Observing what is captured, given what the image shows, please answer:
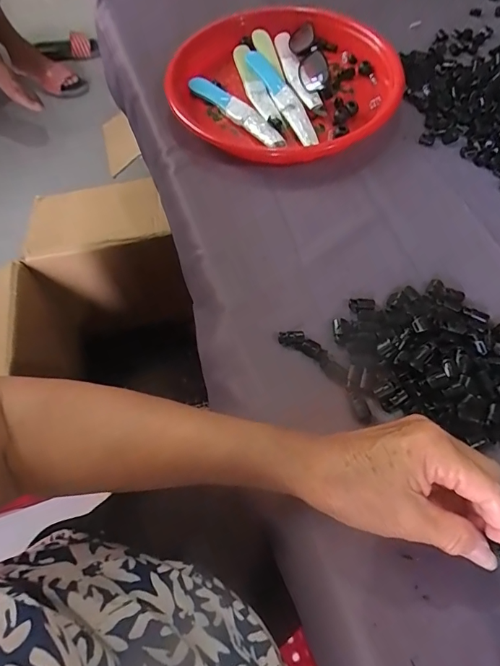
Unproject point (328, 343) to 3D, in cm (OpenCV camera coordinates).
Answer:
(6.4, 0.9, 34.4)

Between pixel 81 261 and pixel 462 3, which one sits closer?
pixel 462 3

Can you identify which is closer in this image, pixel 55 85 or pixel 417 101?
pixel 417 101

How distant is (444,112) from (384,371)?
0.319m

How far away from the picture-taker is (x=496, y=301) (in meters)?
0.358

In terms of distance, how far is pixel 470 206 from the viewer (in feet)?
1.320

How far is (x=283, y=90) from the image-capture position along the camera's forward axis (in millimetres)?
468

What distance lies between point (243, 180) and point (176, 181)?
8.3 centimetres

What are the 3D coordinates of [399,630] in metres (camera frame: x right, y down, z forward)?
(0.091, 0.182, 0.257)

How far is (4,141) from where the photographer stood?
1.301 meters

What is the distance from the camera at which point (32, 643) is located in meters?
0.190

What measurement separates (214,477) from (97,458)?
0.079 metres

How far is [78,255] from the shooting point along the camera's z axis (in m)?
0.708

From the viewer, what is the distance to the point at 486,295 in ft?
1.185

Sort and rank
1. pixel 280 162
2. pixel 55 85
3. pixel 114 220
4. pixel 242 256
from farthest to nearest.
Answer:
pixel 55 85 → pixel 114 220 → pixel 280 162 → pixel 242 256

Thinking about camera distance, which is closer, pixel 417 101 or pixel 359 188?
pixel 359 188

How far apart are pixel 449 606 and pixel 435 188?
13.91 inches

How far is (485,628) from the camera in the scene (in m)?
0.254

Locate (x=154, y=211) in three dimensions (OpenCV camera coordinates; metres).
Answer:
(-0.209, -0.266, 0.922)

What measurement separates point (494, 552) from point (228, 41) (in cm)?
58.2

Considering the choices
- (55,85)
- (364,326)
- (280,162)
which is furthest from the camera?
(55,85)

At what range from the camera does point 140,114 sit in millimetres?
506

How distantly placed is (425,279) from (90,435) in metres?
0.296
